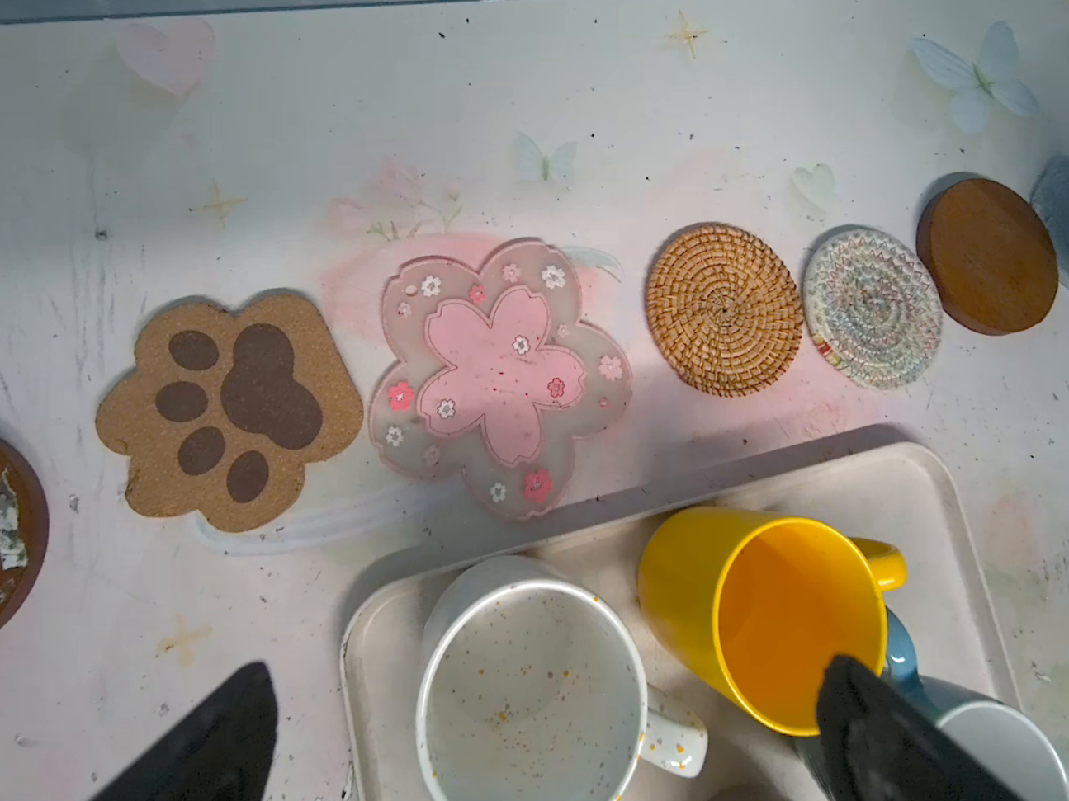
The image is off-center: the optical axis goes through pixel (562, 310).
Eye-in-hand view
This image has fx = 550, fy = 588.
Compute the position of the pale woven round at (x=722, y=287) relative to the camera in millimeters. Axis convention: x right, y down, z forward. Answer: (113, -35, 362)
